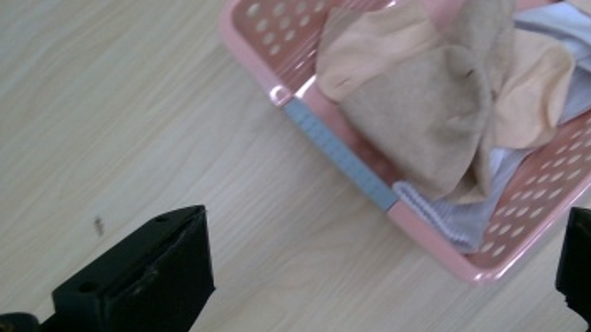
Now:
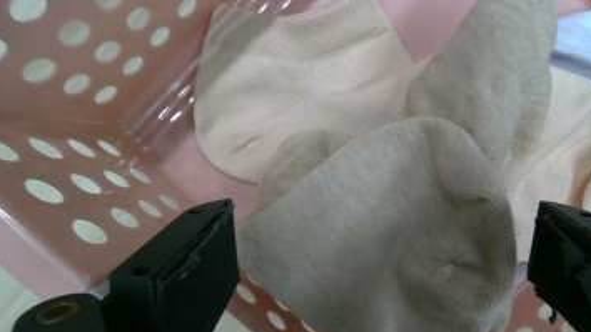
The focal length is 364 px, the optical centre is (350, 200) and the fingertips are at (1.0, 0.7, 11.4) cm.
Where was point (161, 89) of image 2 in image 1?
[300, 51]
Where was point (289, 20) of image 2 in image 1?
[371, 14]
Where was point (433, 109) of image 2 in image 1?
[448, 42]
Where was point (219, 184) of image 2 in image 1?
[323, 105]
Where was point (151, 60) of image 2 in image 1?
[298, 34]
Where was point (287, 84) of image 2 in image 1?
[368, 49]
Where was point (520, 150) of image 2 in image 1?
[499, 66]
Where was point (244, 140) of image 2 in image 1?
[342, 80]
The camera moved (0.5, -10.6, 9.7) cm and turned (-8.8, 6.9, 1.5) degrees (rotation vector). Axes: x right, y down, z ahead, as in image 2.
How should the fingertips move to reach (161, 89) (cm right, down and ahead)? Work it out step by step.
Match in image 1: (300, 51)
Lens distortion: small
Without the rotation = (300, 51) rotated by (8.8, -6.9, -1.5) degrees = (243, -22)
Shift in y = -22 - 89 = -111 px
Pixels from centre = -22 - 200 = -222 px
Depth = (focal length * move down - pixels from centre * move ahead) / shift = (364 * (-10.6) - (-222) * 9.7) / (-111) = (-3858.4 - (-2153.4)) / (-111) = -1705 / (-111) = 15.4 cm
Right of the camera = (x - centre x) * depth / focal length = (161 - 350) * 15.4 / 364 = -8.0 cm
Down from the camera = (y - centre y) * depth / focal length = (89 - 200) * 15.4 / 364 = -4.7 cm
From the fingertips = (right, down, depth) - fingertips = (-8.0, -4.7, 15.4) - (1.0, 0.7, 11.4) = (-9.0, -5.4, 4.0) cm
Between the fingers? no
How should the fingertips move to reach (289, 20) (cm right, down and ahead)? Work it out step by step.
Match in image 1: (371, 14)
Lens distortion: small
Without the rotation = (371, 14) rotated by (8.8, -6.9, -1.5) degrees = (321, -63)
Shift in y = -63 - 20 = -83 px
Pixels from centre = -63 - 200 = -263 px
Depth = (focal length * move down - pixels from centre * move ahead) / shift = (364 * (-10.6) - (-263) * 9.7) / (-83) = (-3858.4 - (-2551.1)) / (-83) = -1307.3 / (-83) = 15.8 cm
Right of the camera = (x - centre x) * depth / focal length = (289 - 350) * 15.8 / 364 = -2.6 cm
Down from the camera = (y - centre y) * depth / focal length = (20 - 200) * 15.8 / 364 = -7.8 cm
From the fingertips = (right, down, depth) - fingertips = (-2.6, -7.8, 15.8) - (1.0, 0.7, 11.4) = (-3.6, -8.5, 4.4) cm
Between the fingers? no
